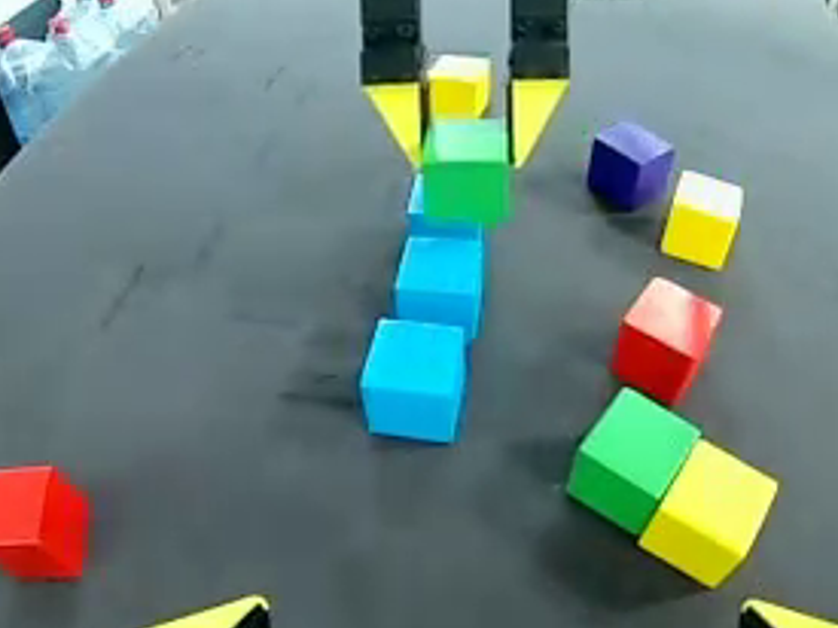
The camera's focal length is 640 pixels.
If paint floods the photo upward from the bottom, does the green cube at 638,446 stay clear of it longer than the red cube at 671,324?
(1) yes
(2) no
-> (2) no
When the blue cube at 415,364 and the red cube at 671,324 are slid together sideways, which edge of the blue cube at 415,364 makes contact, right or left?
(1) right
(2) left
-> (1) right
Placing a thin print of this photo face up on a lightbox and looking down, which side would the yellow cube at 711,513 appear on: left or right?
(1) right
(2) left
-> (1) right
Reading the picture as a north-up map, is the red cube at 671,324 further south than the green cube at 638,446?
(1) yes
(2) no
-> (2) no
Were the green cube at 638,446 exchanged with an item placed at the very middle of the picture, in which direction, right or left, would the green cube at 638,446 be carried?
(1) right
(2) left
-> (2) left
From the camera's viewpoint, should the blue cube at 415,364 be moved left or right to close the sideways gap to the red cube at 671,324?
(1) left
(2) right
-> (2) right
